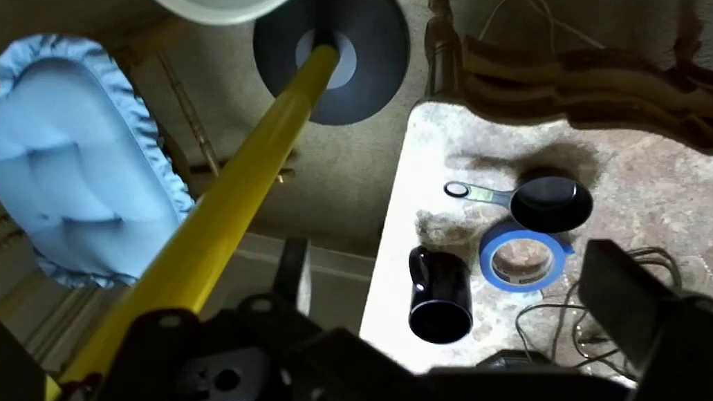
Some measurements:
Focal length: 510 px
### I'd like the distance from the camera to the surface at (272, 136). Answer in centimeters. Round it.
I'd say 70 cm.

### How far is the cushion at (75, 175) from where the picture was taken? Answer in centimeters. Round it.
I'd estimate 86 cm.

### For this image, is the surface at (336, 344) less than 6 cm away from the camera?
no

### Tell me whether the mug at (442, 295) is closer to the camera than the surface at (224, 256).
no

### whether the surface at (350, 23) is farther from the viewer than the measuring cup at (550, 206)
yes

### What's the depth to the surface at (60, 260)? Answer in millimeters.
That's 990 mm.

